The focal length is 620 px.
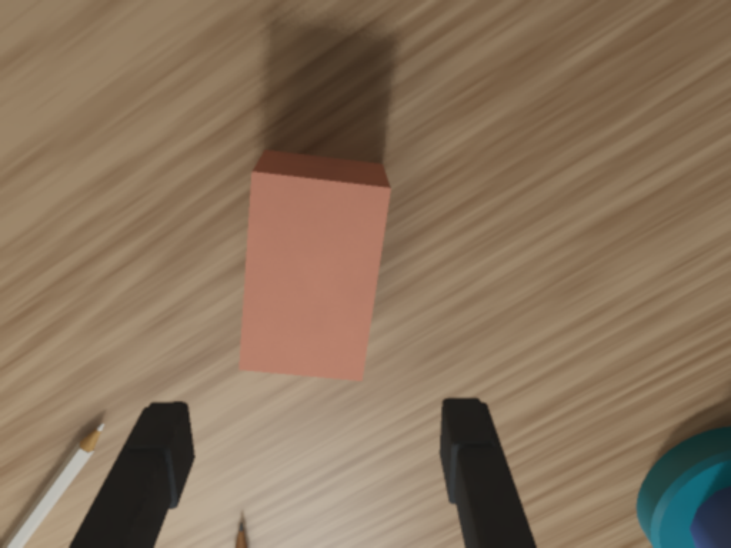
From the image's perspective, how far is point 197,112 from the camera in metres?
0.25

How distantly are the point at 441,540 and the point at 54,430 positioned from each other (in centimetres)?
21.2

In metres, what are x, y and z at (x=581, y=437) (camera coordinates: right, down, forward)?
(0.112, 0.085, 0.323)

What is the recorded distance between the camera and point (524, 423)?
1.045ft

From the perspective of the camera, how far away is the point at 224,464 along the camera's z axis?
0.32m

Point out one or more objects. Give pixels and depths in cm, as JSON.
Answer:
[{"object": "pencil", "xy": [53, 490], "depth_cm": 31.2}, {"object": "block", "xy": [311, 264], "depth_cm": 23.6}]

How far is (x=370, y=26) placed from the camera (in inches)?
9.65

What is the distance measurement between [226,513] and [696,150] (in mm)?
289

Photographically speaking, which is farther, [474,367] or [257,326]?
[474,367]

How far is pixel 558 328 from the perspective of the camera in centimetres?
29.9

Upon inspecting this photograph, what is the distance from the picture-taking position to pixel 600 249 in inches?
11.20

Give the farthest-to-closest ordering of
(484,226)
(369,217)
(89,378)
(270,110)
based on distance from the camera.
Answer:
(89,378) > (484,226) > (270,110) > (369,217)

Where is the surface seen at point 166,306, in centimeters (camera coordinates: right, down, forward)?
(-9.1, 1.5, 28.6)

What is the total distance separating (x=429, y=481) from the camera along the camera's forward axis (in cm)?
33.0

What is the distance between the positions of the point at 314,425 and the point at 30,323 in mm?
142

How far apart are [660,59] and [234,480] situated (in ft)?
0.92

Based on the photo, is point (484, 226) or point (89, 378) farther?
point (89, 378)

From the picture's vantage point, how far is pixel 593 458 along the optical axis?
12.94 inches
